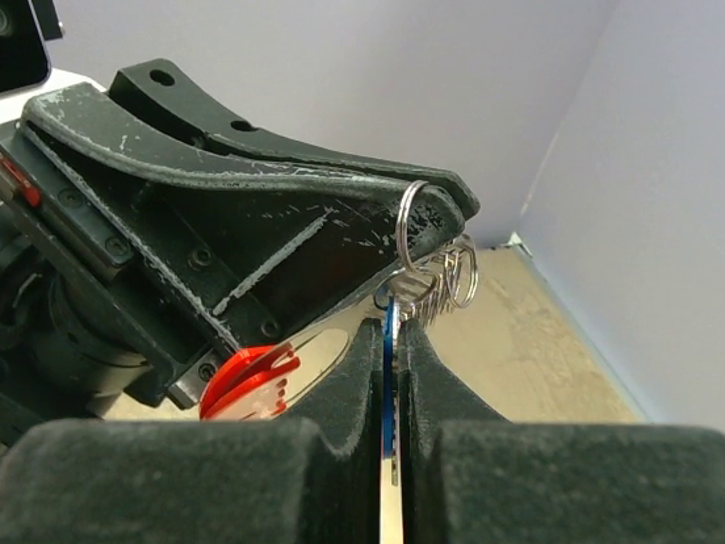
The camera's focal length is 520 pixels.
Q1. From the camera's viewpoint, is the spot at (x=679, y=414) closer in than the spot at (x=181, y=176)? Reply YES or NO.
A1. NO

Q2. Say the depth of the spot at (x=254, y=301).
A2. I'd say 6.3 inches.

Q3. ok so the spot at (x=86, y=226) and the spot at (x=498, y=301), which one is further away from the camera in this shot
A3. The spot at (x=498, y=301) lies farther out.

